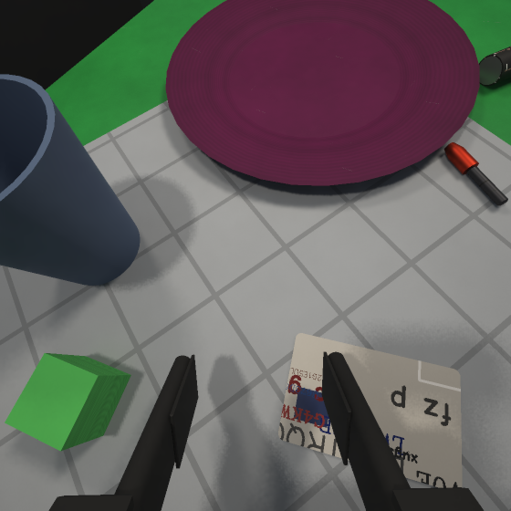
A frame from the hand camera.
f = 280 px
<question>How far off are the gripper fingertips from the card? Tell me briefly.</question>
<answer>Estimated at 7.4cm.</answer>
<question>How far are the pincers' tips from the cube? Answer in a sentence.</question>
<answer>It's 8.8cm.</answer>
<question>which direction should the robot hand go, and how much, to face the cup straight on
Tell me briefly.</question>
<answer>Roughly 8.1cm left and 8.0cm up.</answer>
